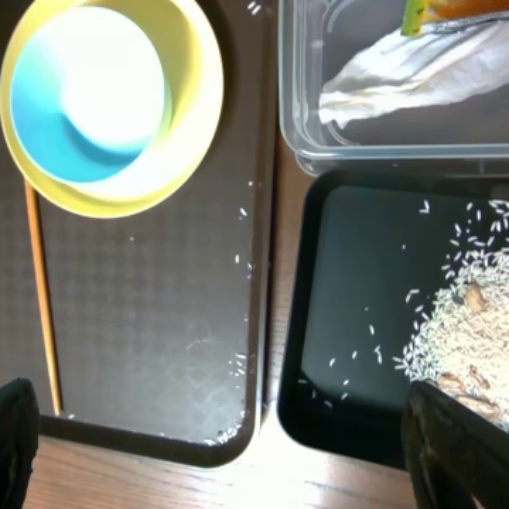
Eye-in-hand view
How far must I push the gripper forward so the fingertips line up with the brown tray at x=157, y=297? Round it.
25 centimeters
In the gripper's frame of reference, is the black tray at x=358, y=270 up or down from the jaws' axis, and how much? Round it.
8 centimeters down
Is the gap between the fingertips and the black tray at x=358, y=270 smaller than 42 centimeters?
yes
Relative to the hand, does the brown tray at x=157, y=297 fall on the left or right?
left
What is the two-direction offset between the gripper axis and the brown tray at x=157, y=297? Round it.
5 centimeters left, then 11 centimeters down
